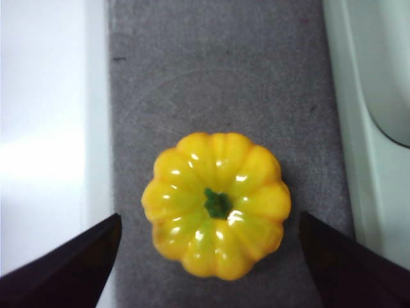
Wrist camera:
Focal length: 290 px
State the distance between the gripper fingertips and the pumpkin at (x=217, y=204). Measure in cm. Number only. Answer: 1.1
